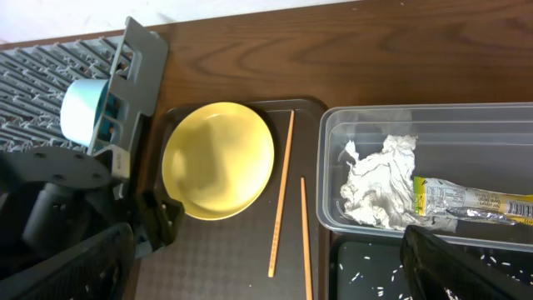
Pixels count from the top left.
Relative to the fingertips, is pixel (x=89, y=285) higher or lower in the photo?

Pixel (x=89, y=285) is lower in the photo.

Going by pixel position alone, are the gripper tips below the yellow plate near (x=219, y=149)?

Yes.

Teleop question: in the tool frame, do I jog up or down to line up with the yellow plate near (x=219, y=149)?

Move down.

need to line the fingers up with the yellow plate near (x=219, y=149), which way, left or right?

From what I can see, left.

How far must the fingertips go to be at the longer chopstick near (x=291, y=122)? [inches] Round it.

13 inches away.

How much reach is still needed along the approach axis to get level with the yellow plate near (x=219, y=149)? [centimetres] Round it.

32 centimetres.

